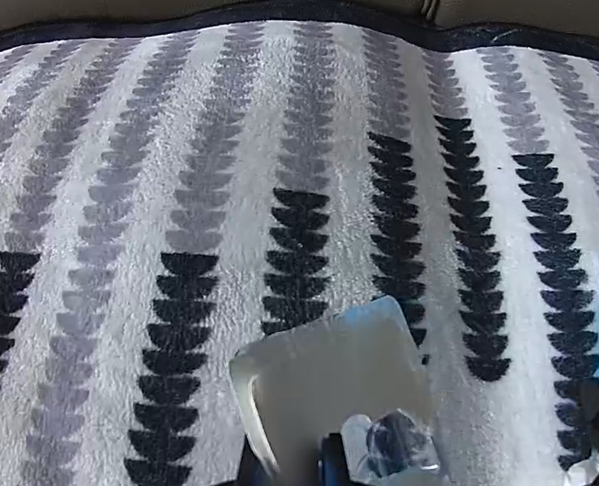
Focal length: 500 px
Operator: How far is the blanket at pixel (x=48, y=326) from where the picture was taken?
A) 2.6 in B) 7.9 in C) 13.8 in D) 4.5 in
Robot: B
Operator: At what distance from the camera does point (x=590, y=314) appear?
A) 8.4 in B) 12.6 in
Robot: A
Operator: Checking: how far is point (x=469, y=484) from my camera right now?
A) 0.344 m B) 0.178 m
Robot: B
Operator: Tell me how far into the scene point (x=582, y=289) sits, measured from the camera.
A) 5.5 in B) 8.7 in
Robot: B
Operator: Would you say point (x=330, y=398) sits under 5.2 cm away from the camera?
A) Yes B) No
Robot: B
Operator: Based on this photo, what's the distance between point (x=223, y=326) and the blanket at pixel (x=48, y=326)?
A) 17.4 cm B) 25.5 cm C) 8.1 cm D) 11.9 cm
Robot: C
